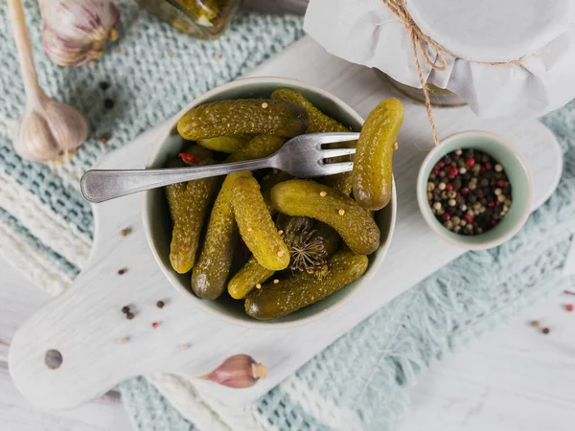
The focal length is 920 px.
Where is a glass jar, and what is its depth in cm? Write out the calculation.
Pixel: (433, 93)
Edges: (378, 73), (466, 103)
Apparent size = sqrt((466 - 378)^2 + (103 - 73)^2) = 93 px
Real size ≈ 5.3 cm
Depth = focal length * real size / apparent size = 920 * 5.3 / 93 = 52.4 cm
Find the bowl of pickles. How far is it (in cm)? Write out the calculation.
Pixel: (272, 210)
Edges: (169, 279), (402, 108)
Apparent size = sqrt((402 - 169)^2 + (279 - 108)^2) = 289 px
Real size ≈ 16.0 cm
Depth = focal length * real size / apparent size = 920 * 16.0 / 289 = 50.9 cm
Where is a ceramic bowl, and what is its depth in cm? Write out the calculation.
Pixel: (164, 221)
Edges: (241, 79), (267, 327)
Apparent size = sqrt((267 - 241)^2 + (327 - 79)^2) = 249 px
Real size ≈ 14.0 cm
Depth = focal length * real size / apparent size = 920 * 14.0 / 249 = 51.7 cm
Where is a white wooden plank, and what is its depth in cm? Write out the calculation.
Pixel: (215, 337)
Edges: (19, 383), (537, 123)
Apparent size = sqrt((537 - 19)^2 + (383 - 123)^2) = 580 px
Real size ≈ 35.5 cm
Depth = focal length * real size / apparent size = 920 * 35.5 / 580 = 56.3 cm
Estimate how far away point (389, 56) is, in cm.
46.9
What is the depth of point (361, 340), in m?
0.587
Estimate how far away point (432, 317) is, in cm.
59.2
